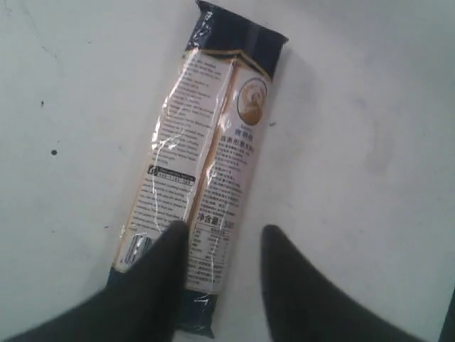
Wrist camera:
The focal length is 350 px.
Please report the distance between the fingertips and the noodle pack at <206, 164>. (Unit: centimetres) 17.9
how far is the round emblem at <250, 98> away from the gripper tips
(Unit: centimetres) 21.6
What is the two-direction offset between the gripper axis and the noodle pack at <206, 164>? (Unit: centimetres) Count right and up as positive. [-1.5, -3.8]
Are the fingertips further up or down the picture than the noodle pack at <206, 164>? down
